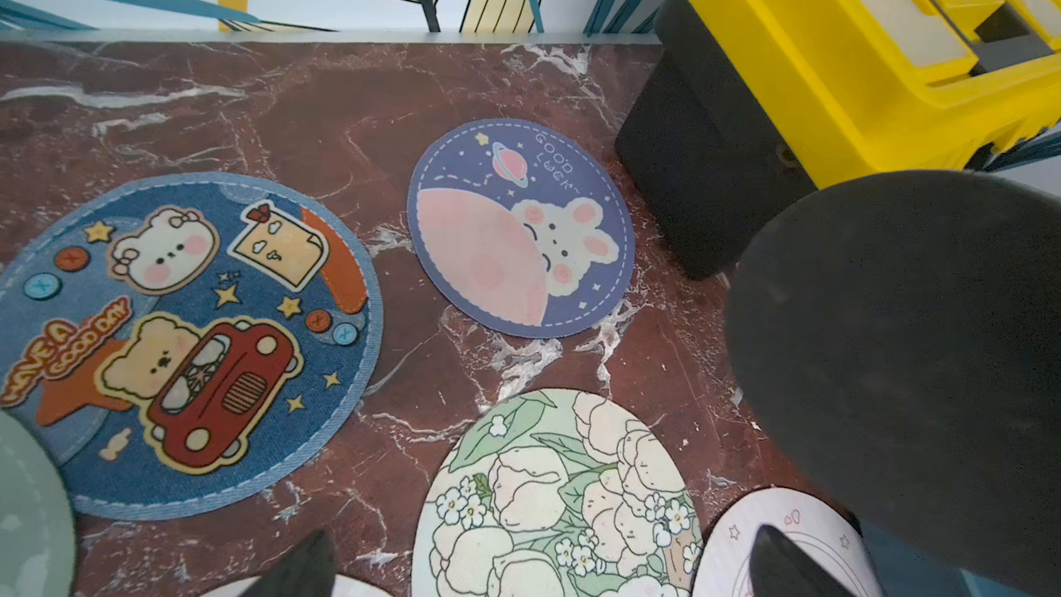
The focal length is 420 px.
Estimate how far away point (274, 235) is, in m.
0.258
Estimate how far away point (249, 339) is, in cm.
23.3
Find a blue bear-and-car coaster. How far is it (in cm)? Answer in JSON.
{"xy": [177, 342], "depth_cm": 22.2}
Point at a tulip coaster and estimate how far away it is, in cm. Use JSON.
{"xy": [558, 530], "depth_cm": 24.8}
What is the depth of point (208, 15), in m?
0.310
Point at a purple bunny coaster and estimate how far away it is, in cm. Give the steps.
Pixel: (521, 227)
Edges: (435, 142), (607, 314)
Span in pixels = sqrt((607 - 435)^2 + (314 - 142)^2) = 243 px
Real span: about 17.7 cm
Depth = focal length * real span / span in pixels = 420 * 17.7 / 243 = 30.6 cm
